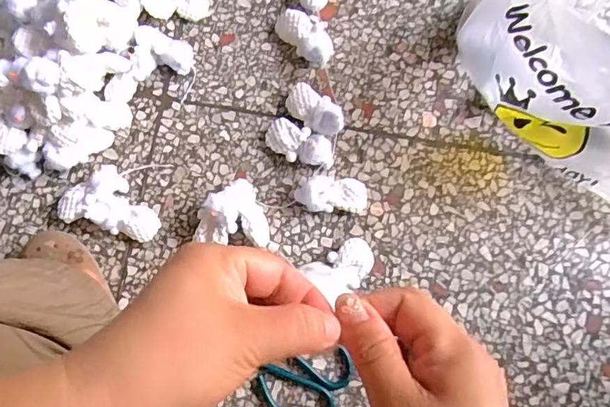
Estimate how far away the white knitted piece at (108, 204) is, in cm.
60.3
